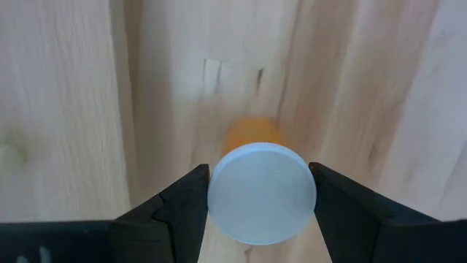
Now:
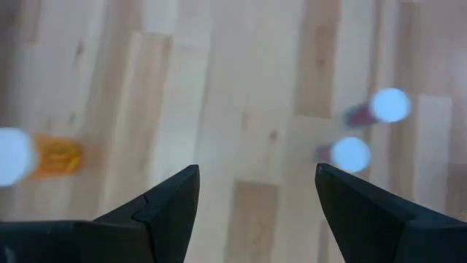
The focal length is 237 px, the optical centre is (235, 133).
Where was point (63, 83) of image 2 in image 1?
[239, 12]
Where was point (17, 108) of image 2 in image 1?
[163, 56]
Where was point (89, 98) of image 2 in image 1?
[287, 43]
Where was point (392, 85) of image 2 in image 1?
out of view
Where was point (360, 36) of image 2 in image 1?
out of view
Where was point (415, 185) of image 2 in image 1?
out of view
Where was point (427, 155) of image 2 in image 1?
out of view
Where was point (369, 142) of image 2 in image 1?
out of view
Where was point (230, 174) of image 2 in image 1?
out of view
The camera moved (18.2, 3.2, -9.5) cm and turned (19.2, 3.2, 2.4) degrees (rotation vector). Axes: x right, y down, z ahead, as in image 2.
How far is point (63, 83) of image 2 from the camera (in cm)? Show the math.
Match in image 1: (239, 12)
Lens distortion: small
Without the rotation = (239, 12) rotated by (-19.2, -3.2, -2.4) degrees = (223, 100)
Parallax in x = 223 - 63 = 160 px
Pixels from centre = 223 - 235 = -12 px
Depth = (focal length * move right - pixels from centre * move ahead) / parallax = (237 * 18.2 - (-12) * (-9.5)) / 160 = (4313.4 - 114) / 160 = 4199.4 / 160 = 26.2 cm
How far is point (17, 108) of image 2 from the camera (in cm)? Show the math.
Match in image 1: (163, 56)
Lens distortion: small
Without the rotation = (163, 56) rotated by (-19.2, -3.2, -2.4) degrees = (151, 141)
Parallax in x = 151 - 17 = 134 px
Pixels from centre = 151 - 235 = -84 px
Depth = (focal length * move right - pixels from centre * move ahead) / parallax = (237 * 18.2 - (-84) * (-9.5)) / 134 = (4313.4 - 798) / 134 = 3515.4 / 134 = 26.2 cm
